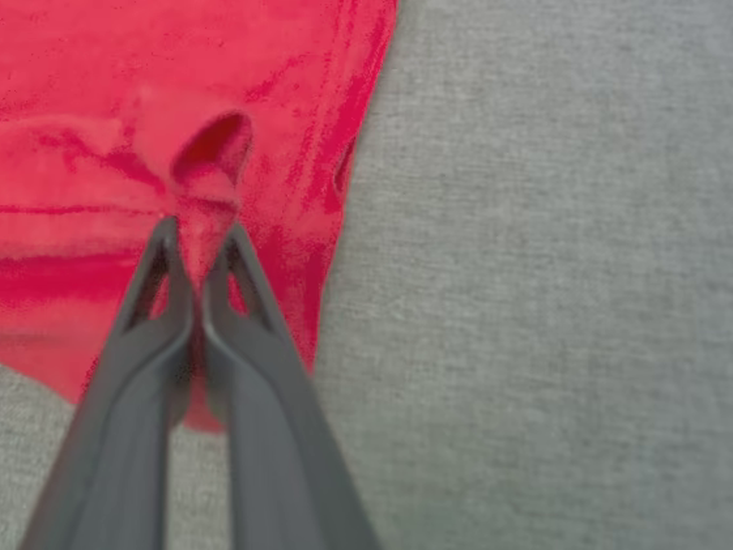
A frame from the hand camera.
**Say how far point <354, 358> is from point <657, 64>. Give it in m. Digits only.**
0.120

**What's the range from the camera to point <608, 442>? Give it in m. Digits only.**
0.164

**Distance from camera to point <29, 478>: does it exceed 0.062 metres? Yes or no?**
Yes.

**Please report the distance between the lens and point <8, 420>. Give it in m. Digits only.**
0.151

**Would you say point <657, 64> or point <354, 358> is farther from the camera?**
point <657, 64>

